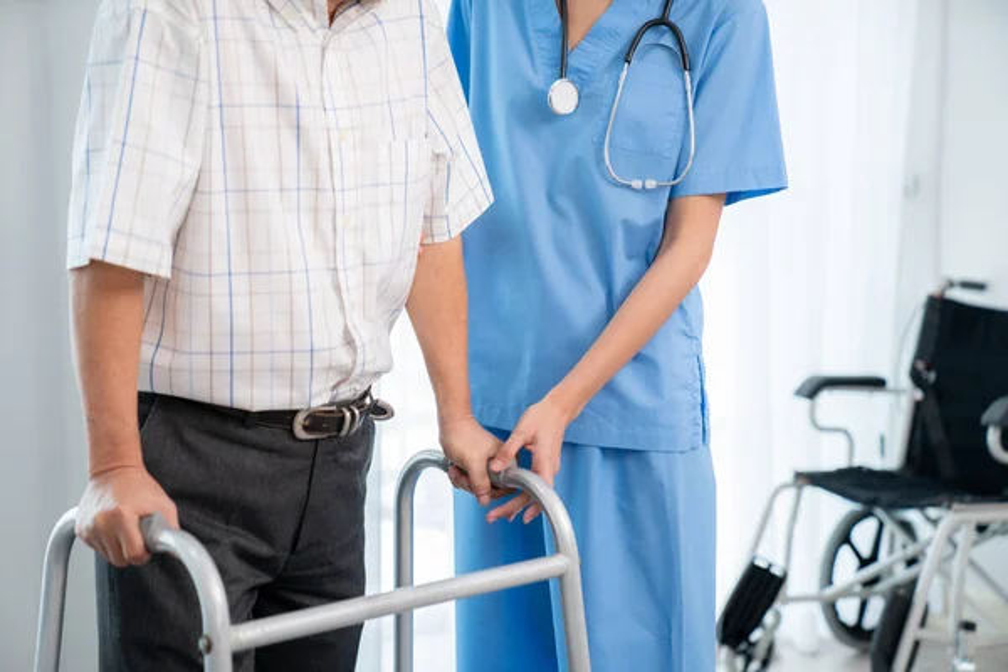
Which of these is closer to the viewer: the metal tubing @ (392,603) or the wheelchair seat?
A: the metal tubing
B: the wheelchair seat
-> A
What's the distance to the belt buckle from the camera position?
A: 6.6 feet
B: 1.0 feet
C: 3.5 feet
D: 1.9 feet
-> A
Work out how far point (12,565) is from the camera's viewpoint.
A: 9.2 feet
B: 19.4 feet
C: 4.3 feet
-> A
Of point (392,236) and point (973,51), which one is farther from the camera?
A: point (973,51)
B: point (392,236)
-> A
Depth reading at point (731,120)?
A: 11.7 feet
B: 7.5 feet
-> B
